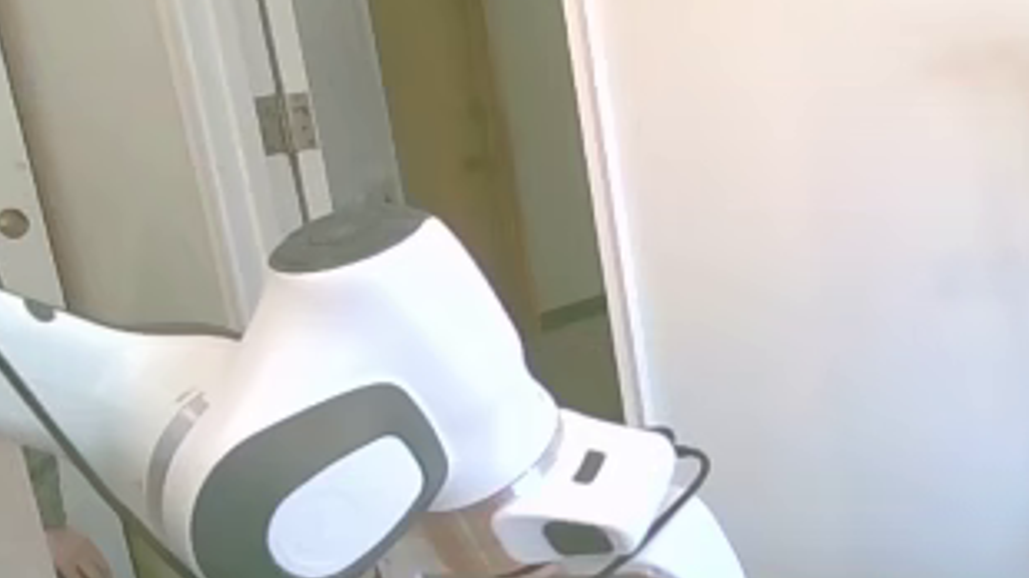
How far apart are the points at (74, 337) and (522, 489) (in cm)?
20.8
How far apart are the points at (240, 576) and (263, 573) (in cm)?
0.9
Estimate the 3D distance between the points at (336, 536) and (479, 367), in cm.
9.6
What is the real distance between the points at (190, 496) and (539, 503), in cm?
15.5
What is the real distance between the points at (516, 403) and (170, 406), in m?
0.15
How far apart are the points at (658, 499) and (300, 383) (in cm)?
17.4
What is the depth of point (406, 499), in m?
0.55
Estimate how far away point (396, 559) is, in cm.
69.1
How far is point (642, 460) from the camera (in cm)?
62.1
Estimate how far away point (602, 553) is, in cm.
60.8
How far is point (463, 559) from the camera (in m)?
0.63
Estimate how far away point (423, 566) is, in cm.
68.9
